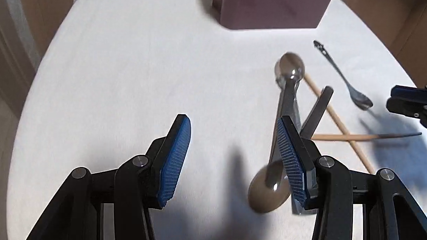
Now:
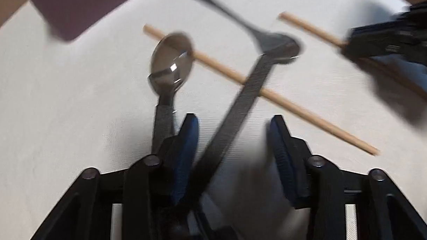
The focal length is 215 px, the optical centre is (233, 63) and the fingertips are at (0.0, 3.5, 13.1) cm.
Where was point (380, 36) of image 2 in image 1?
[411, 104]
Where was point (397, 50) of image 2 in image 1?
[418, 116]
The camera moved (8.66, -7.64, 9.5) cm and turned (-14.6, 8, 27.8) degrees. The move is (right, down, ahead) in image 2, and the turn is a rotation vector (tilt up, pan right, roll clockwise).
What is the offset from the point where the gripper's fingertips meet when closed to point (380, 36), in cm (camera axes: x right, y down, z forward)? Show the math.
Same point in image 1: (411, 104)
Lens distortion: too large to triangulate
Depth ≈ 12.6 cm
Right of the camera ≈ 10.5 cm
Down from the camera ≈ -1.9 cm
Offset = (right, down, depth) − fingertips = (10.5, -1.9, 12.6) − (0.0, 3.5, 13.1) = (10.5, -5.4, -0.5) cm
Between the fingers? no
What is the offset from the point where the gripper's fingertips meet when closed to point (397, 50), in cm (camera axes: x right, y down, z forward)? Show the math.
Same point in image 1: (418, 116)
Lens distortion: too large to triangulate
Depth ≈ 11.6 cm
Right of the camera ≈ 11.3 cm
Down from the camera ≈ -0.9 cm
Offset = (right, down, depth) − fingertips = (11.3, -0.9, 11.6) − (0.0, 3.5, 13.1) = (11.3, -4.4, -1.5) cm
Between the fingers? no
